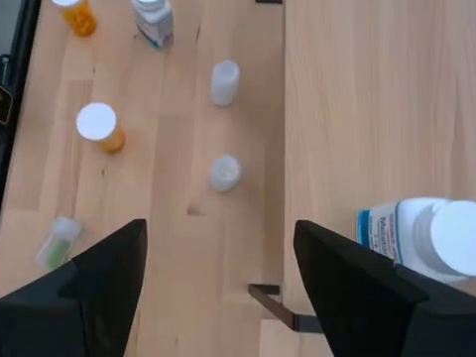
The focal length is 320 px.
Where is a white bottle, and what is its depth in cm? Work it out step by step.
Position in the image: (150, 21)
Edge pixels: (137, 24), (173, 24)
Span in the image = 173 − 137 = 36 px
Actual span ≈ 4.6 cm
Distance from the camera = focal length × actual span ÷ span in the image = 320 × 4.6 ÷ 36 = 40.9 cm
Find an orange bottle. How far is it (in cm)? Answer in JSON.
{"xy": [79, 18], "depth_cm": 41.9}
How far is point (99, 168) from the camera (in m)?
0.415
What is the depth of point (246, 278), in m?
0.385
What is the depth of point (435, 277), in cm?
18.3
